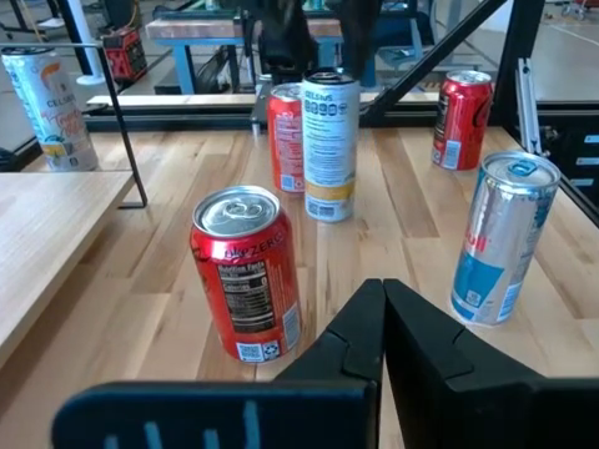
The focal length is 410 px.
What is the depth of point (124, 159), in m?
0.59
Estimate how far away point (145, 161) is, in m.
0.58
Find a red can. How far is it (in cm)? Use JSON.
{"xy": [464, 95], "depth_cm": 49.3}
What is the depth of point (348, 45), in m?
0.32
